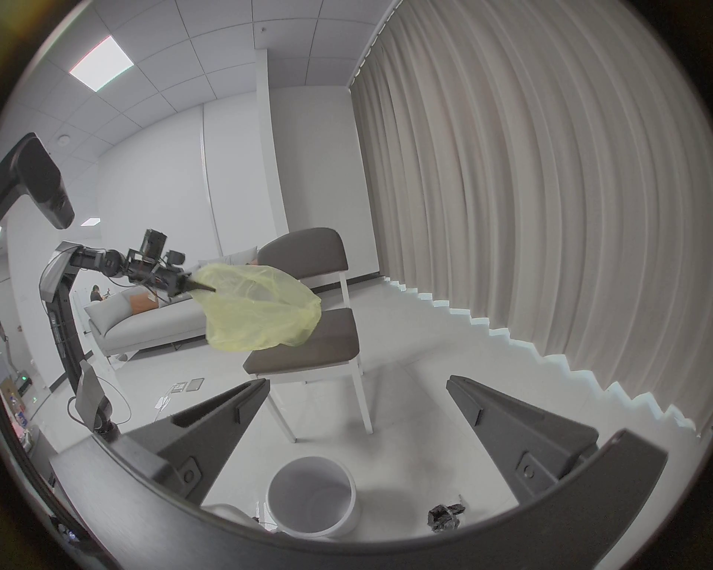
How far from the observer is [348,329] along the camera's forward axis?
2.132ft

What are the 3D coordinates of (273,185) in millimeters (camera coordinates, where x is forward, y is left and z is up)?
(1505, 729, 889)

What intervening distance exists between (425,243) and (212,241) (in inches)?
96.97

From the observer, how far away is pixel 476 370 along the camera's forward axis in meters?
0.850

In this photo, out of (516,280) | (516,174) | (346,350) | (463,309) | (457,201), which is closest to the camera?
(346,350)

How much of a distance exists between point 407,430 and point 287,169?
276.8 centimetres

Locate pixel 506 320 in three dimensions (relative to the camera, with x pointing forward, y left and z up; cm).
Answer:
(102.8, -96.5, -22.0)

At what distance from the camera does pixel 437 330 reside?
4.230ft

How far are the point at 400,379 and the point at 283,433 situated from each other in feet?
2.063

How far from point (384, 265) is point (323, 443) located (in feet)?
7.270

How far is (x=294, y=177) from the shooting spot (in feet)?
7.195

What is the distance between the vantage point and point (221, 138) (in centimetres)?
175.9

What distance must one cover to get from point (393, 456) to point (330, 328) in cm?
53.4

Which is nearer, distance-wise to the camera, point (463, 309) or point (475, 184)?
point (475, 184)

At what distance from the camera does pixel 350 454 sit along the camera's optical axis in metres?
0.585

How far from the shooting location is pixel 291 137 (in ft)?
6.741

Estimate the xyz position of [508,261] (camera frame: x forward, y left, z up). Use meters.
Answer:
(0.929, -0.889, 0.145)

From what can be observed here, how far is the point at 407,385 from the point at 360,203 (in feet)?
7.506

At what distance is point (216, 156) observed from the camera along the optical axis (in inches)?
71.16

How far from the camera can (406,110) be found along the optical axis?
1314 millimetres

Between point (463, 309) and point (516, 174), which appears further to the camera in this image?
point (463, 309)

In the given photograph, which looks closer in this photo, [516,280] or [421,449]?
[421,449]

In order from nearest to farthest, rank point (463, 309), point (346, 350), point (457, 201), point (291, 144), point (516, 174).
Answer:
1. point (346, 350)
2. point (516, 174)
3. point (457, 201)
4. point (463, 309)
5. point (291, 144)
